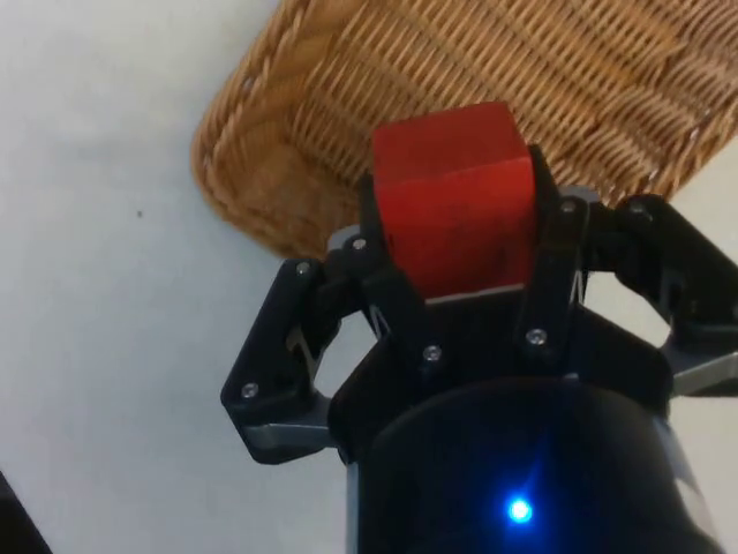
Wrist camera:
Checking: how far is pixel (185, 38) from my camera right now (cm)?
35 cm

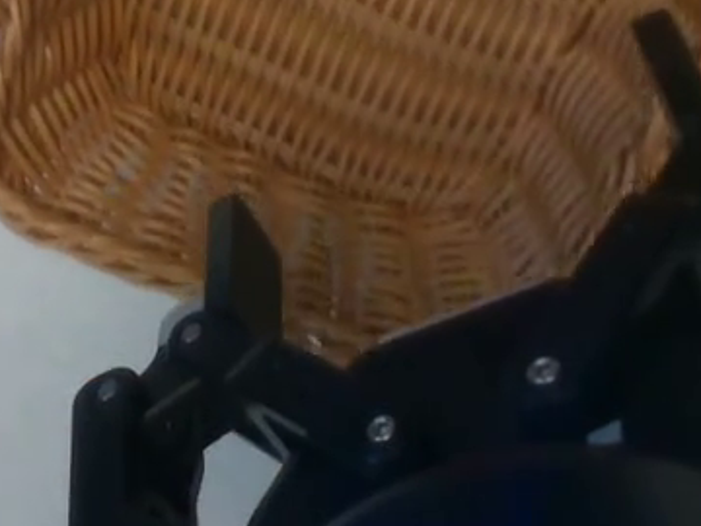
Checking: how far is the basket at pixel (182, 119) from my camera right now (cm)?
39 cm

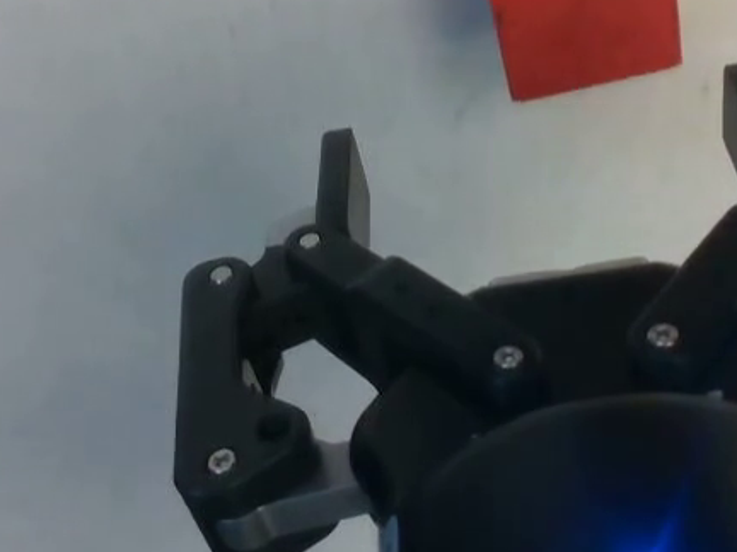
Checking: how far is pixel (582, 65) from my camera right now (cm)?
30 cm

